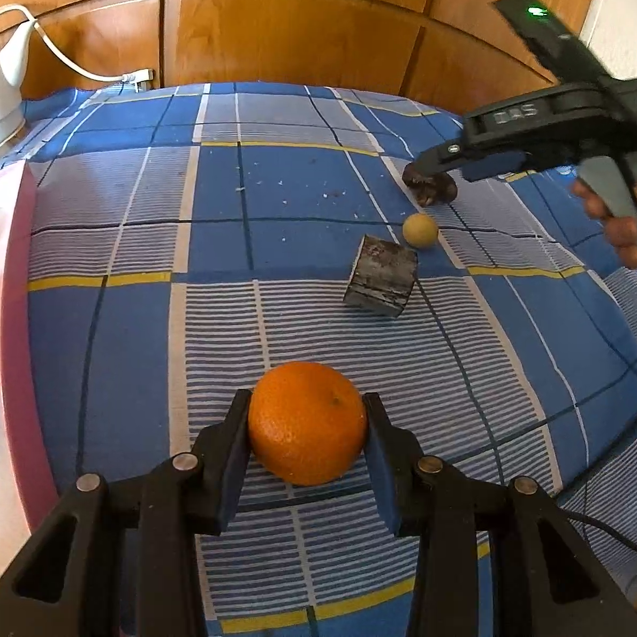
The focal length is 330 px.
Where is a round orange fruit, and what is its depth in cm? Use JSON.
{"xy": [307, 422], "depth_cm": 9.1}
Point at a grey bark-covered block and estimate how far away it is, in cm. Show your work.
Position in the image: (381, 280)
Edges: (373, 312), (394, 242)
Size in the image = √((394 - 373)² + (312 - 242)²) = 73 px
Real size ≈ 3.4 cm
Distance from the camera = focal length · real size / size in the image = 330 · 3.4 / 73 = 15.4 cm
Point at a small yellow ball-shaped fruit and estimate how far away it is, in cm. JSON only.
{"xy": [419, 230], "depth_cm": 19.2}
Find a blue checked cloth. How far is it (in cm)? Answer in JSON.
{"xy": [212, 220], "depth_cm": 18.6}
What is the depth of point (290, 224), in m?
0.195
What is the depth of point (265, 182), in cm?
22.0
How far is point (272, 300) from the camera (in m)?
0.156
